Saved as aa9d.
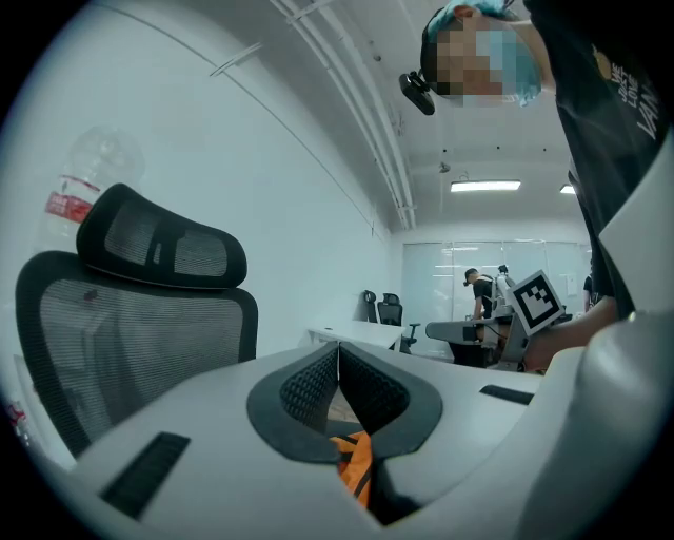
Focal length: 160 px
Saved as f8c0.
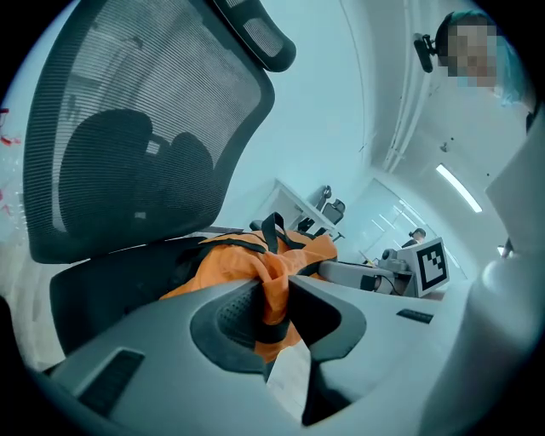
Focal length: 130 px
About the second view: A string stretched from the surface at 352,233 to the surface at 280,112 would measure 3.26 meters.
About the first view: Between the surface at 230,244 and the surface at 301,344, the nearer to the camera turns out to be the surface at 230,244.
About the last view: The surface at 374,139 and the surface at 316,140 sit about 1.90 meters from each other.
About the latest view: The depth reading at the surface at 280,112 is 0.74 meters.
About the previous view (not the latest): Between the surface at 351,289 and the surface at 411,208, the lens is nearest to the surface at 351,289.
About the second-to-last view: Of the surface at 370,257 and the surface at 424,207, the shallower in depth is the surface at 370,257.
